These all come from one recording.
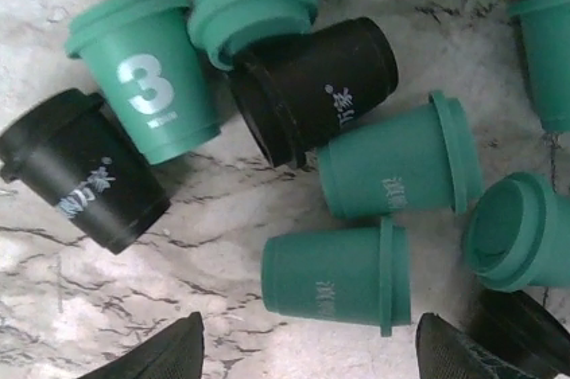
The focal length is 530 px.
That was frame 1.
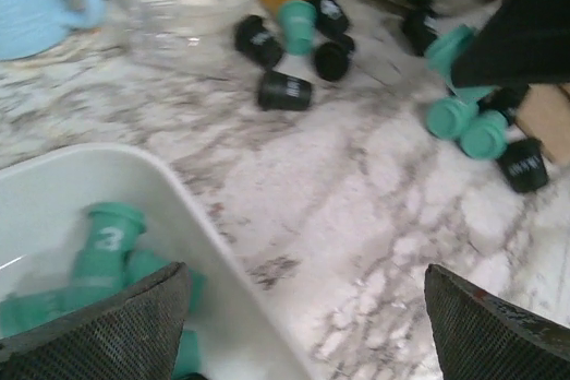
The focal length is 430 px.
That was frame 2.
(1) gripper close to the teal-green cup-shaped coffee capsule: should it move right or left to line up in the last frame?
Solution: left
